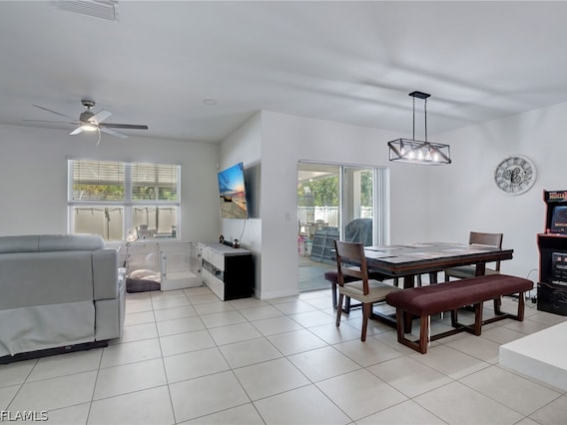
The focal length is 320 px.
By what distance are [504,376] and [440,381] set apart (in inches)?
20.3

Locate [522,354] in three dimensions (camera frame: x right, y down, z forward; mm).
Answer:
(674, 400, 868)

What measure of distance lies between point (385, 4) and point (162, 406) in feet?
10.2

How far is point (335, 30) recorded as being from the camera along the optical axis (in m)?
2.51

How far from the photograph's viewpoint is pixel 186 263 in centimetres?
561

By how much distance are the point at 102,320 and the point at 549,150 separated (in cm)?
569

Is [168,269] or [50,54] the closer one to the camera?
[50,54]

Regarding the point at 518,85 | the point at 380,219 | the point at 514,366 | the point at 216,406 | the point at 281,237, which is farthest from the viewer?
the point at 380,219

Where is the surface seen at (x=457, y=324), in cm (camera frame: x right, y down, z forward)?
(189, 121, 337)

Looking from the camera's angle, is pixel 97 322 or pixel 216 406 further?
pixel 97 322

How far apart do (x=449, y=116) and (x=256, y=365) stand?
433cm

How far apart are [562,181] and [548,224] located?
730 millimetres

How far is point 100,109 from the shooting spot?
447 cm

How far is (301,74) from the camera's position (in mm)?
3308

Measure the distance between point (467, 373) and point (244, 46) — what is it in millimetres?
3245

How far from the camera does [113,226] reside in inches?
235

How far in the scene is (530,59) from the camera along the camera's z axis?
2.92 meters

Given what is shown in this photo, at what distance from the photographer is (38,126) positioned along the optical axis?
5.33 meters

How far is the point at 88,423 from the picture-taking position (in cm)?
197

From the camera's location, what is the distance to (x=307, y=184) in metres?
5.18

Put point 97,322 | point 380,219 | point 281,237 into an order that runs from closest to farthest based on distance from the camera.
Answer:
1. point 97,322
2. point 281,237
3. point 380,219

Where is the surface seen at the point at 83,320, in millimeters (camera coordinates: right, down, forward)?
(-1764, 957, 2892)

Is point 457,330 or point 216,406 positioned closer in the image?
point 216,406
